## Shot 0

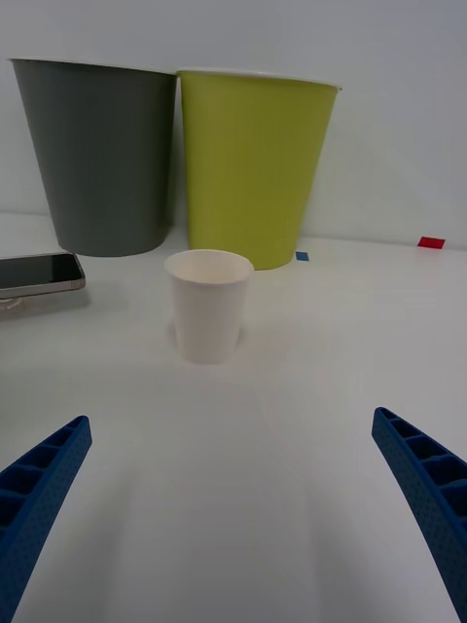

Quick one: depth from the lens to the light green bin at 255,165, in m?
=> about 0.447 meters
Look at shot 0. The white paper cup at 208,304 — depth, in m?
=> about 0.289 meters
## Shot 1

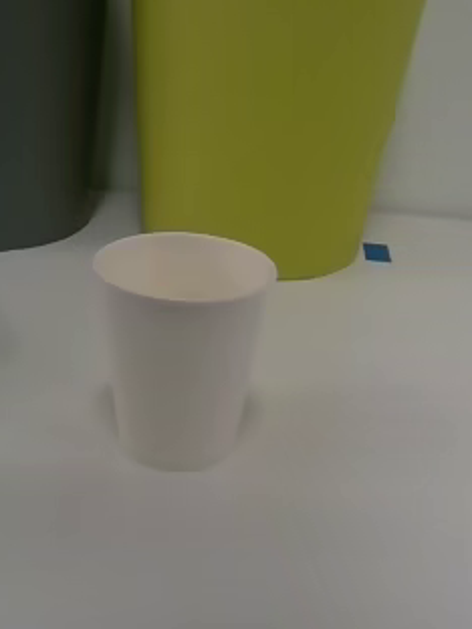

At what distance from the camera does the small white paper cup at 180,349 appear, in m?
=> about 0.291 meters
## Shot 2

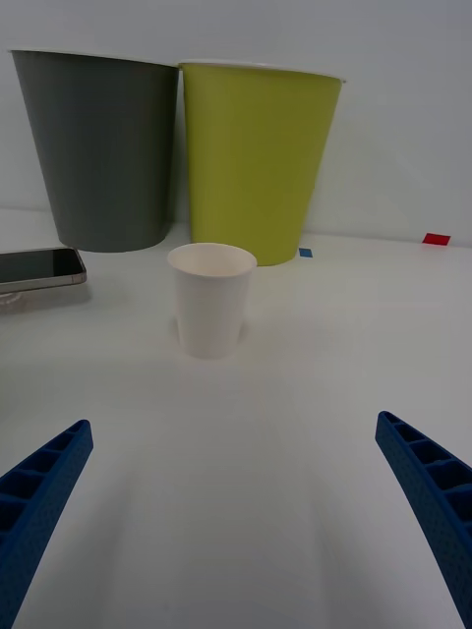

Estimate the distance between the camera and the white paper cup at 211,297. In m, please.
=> about 0.290 meters
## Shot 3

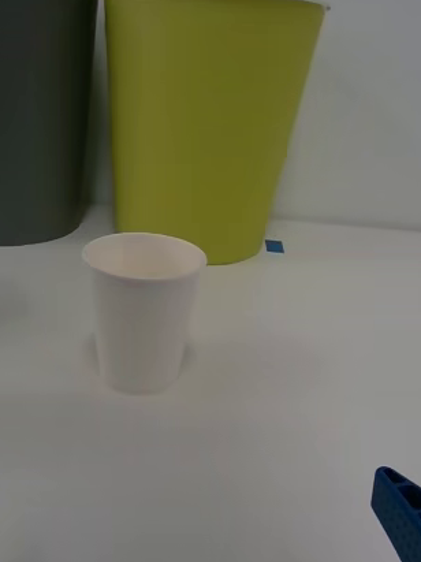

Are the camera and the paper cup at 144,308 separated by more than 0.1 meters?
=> yep
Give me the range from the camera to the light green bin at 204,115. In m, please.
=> about 0.461 meters
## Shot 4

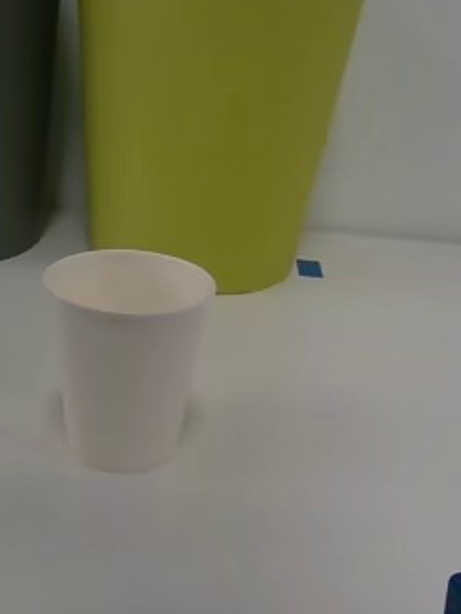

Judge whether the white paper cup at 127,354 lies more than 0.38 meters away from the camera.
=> nope
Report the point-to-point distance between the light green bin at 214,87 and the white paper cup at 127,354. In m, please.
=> about 0.232 meters
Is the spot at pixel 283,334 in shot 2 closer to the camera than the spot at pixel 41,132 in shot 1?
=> yep
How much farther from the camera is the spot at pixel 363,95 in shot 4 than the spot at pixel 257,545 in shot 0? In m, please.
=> 0.452 meters
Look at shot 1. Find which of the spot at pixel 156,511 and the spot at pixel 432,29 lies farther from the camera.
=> the spot at pixel 432,29
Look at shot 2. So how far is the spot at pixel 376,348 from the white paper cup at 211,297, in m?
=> about 0.177 meters
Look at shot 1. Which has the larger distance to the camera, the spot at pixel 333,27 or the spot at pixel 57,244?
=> the spot at pixel 57,244
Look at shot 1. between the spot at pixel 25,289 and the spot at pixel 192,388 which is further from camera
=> the spot at pixel 25,289
